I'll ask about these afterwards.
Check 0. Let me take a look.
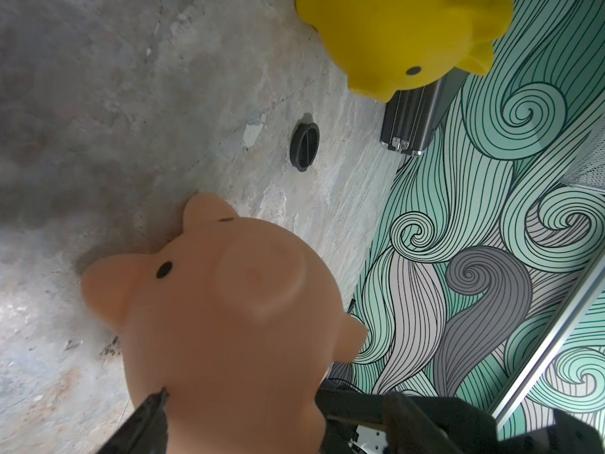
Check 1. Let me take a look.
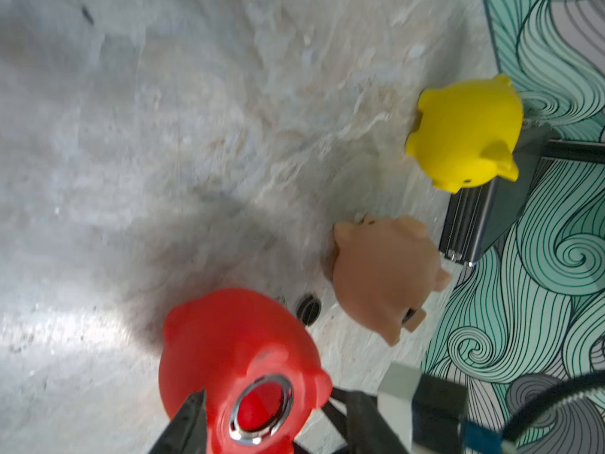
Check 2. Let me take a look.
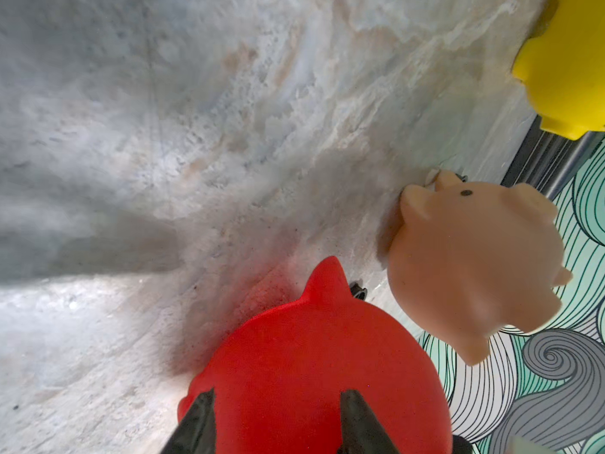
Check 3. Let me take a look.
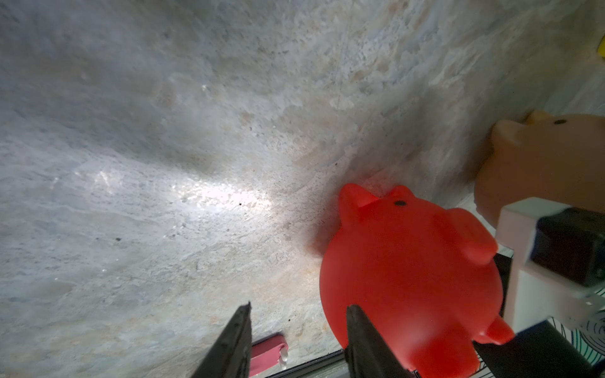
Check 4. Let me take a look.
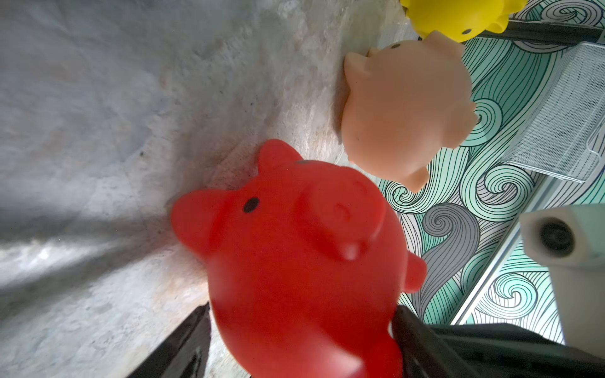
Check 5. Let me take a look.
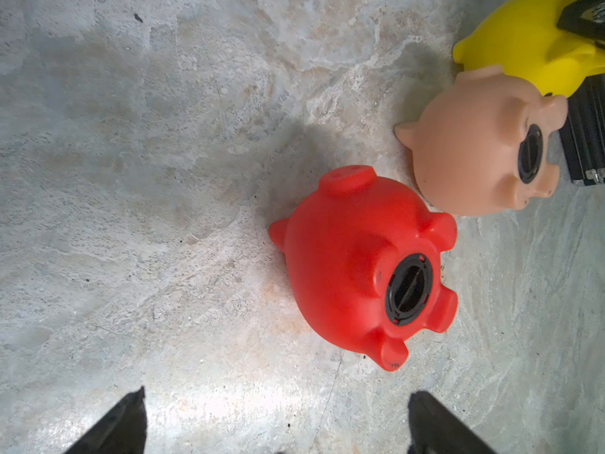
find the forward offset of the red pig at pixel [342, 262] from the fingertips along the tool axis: 0.076 metres
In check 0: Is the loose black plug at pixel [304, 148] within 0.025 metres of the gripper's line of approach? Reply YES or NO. NO
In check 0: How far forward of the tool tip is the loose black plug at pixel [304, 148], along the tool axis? 0.185 metres
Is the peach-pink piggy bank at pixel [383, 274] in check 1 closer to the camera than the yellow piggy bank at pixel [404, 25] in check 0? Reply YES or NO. NO
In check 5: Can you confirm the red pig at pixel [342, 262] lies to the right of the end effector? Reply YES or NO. YES
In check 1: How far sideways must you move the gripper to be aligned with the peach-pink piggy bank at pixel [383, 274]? 0.103 metres to the right
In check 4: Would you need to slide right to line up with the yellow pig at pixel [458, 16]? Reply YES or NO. YES
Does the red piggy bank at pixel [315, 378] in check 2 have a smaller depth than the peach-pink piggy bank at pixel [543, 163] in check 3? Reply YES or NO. YES
